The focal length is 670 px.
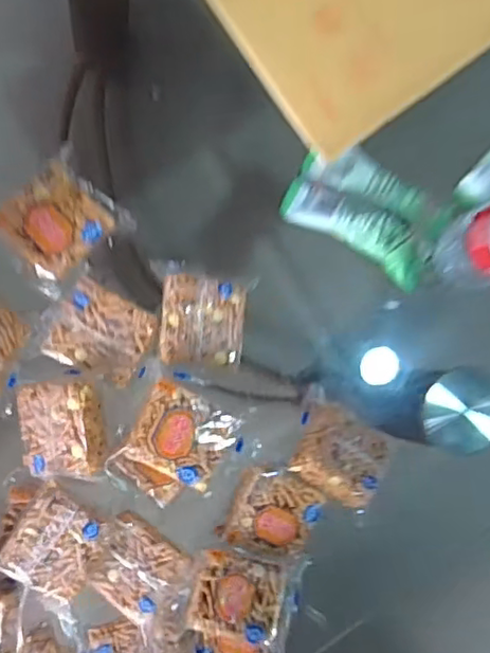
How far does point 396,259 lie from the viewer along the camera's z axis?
55.4 centimetres

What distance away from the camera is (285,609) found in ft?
1.65

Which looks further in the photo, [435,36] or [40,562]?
[435,36]

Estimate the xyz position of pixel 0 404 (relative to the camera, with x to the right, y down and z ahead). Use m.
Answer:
(-0.189, 0.062, 0.505)

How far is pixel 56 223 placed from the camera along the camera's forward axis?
50.3 cm

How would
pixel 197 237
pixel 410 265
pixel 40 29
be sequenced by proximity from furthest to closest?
pixel 197 237, pixel 40 29, pixel 410 265

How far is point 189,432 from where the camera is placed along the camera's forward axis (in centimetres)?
48.7

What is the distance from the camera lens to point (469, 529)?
4.752 feet

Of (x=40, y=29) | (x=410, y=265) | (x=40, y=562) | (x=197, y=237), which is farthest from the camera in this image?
(x=197, y=237)

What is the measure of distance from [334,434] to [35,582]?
0.26m

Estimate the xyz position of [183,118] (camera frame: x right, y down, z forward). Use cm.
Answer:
(-9.0, -29.2, 100.3)

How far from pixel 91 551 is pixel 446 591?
4.050ft

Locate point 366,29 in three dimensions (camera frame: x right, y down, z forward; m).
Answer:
(0.099, -0.240, 0.591)

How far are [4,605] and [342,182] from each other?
1.381ft

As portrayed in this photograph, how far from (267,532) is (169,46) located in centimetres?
70.9

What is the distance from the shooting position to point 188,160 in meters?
1.02

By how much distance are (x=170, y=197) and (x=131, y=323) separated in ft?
1.81

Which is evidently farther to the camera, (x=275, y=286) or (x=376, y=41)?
(x=275, y=286)

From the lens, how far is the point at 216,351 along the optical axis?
20.65 inches

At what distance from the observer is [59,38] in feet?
3.08

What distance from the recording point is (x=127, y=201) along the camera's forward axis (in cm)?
99.6

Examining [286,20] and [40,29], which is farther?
[40,29]

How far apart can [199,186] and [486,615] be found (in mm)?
1125
